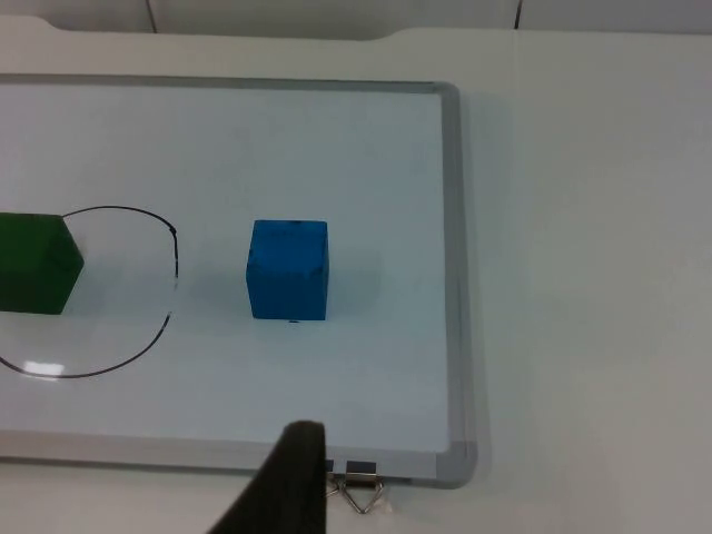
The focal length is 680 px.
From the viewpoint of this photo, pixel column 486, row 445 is 16.1 inches away.
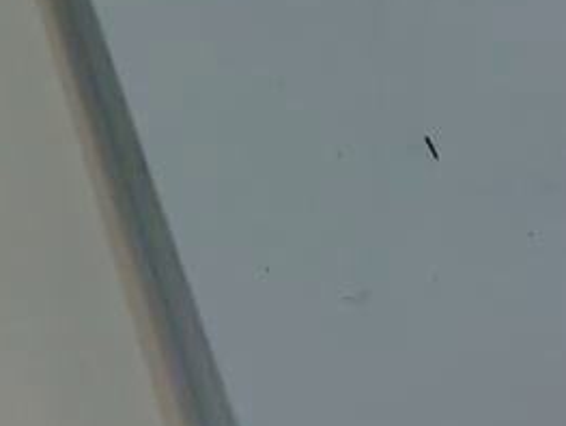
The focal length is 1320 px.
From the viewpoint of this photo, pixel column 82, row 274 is 18.5 inches away.
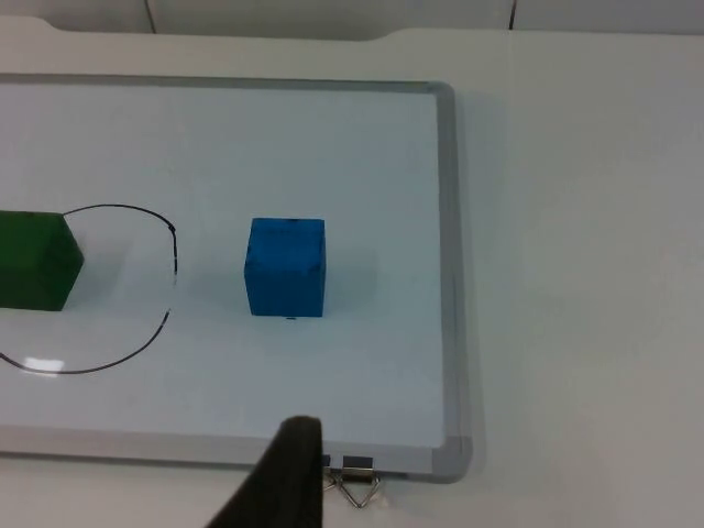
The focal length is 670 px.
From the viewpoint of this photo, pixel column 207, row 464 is 15.9 inches away.
